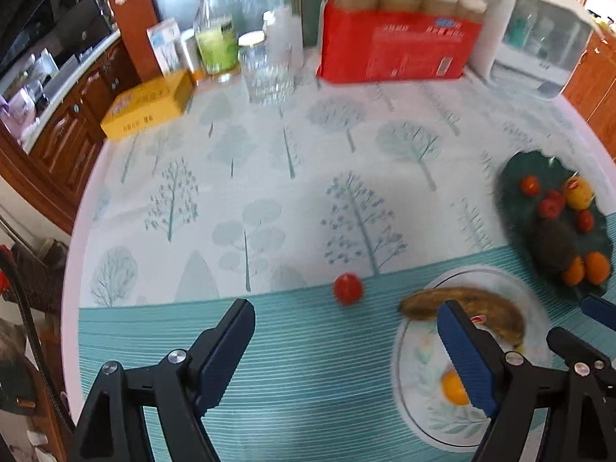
(1) If a card slides sideways across the lens and the small red tomato at (x=348, y=289) is still visible after the small orange fruit at (x=453, y=386) is hidden, which side did the card come from, left or right?
Solution: right
(2) Which direction, left or right in the image, do you nudge the small red tomato at (x=348, y=289) to move it nearer the small orange fruit at (x=453, y=386)?
Solution: right
